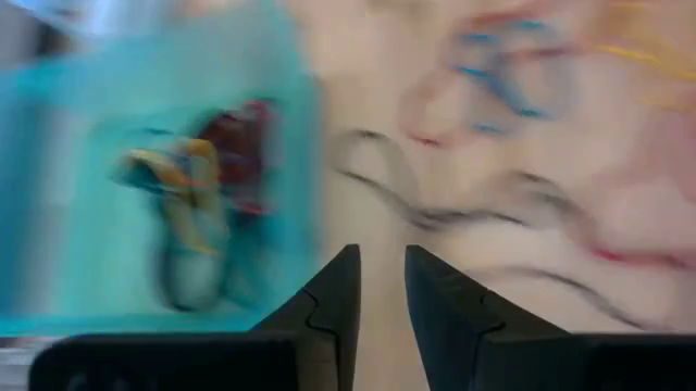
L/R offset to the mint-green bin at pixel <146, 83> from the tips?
The side offset from the fingertips to the mint-green bin at pixel <146, 83> works out to 18.5 centimetres left.
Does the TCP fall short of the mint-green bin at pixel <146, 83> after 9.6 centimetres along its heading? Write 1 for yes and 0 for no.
1
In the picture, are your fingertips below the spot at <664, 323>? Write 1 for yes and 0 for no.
0.
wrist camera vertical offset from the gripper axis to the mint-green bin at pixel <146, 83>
Viewed through the wrist-mounted camera, the mint-green bin at pixel <146, 83> is displaced vertically from the gripper's boresight by 4.7 centimetres up.
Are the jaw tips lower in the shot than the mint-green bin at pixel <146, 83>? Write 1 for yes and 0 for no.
1.
